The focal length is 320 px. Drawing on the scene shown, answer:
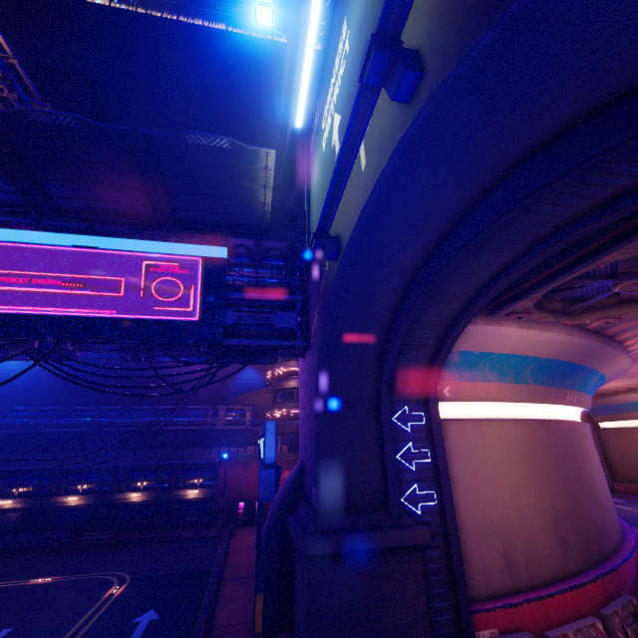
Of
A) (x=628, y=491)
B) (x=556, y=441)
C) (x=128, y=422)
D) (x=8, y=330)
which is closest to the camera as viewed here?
(x=8, y=330)

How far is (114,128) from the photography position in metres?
9.45

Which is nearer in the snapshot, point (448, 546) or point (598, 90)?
point (598, 90)

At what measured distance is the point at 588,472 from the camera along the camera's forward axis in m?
17.2

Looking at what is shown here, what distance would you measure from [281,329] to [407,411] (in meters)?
6.39

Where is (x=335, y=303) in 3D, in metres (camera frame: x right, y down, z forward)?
(0.57, -0.53, 11.00)

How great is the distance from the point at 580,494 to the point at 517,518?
17.2 feet

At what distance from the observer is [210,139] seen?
9.87 meters

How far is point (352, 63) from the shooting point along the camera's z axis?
6754 millimetres

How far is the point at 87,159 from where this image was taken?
10531mm

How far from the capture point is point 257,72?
61062 millimetres

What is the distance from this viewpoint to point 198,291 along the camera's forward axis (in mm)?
13102

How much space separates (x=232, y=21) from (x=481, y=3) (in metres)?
101

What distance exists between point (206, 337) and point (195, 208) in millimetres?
5179

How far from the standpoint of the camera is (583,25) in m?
3.38

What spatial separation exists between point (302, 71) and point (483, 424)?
15.6 meters

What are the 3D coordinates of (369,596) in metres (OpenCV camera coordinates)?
(1.60, 8.83, 10.14)

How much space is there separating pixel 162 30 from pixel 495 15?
265 ft

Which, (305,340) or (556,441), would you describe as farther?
(556,441)

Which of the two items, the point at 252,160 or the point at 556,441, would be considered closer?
the point at 252,160

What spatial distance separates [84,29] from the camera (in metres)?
55.4

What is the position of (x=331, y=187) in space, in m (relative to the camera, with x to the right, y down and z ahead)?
(0.31, -3.24, 7.88)

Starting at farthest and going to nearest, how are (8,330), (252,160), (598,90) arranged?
(8,330), (252,160), (598,90)
